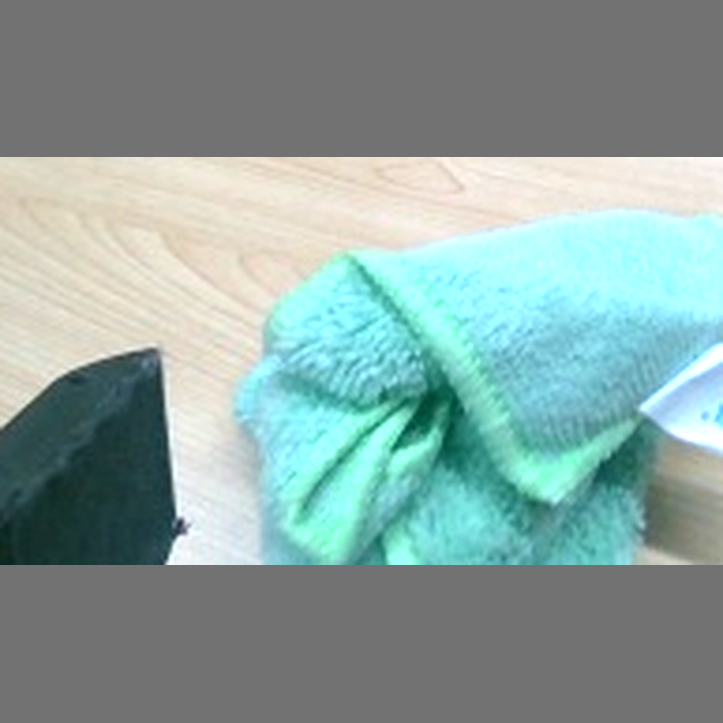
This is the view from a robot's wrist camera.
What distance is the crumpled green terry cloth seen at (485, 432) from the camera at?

About 15.0 cm.

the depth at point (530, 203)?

About 25.4 cm.

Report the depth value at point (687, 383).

About 15.9 cm.

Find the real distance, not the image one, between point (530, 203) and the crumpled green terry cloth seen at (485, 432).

About 12.5 cm.

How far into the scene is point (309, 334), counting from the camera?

About 15.3 cm.

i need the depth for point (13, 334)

About 25.3 cm.

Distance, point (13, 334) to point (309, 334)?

About 13.9 cm.

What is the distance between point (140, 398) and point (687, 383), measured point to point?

About 11.3 cm.

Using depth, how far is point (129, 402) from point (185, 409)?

About 14.0 cm.

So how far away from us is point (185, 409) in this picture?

About 22.5 cm.

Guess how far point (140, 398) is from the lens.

About 9.0 cm.

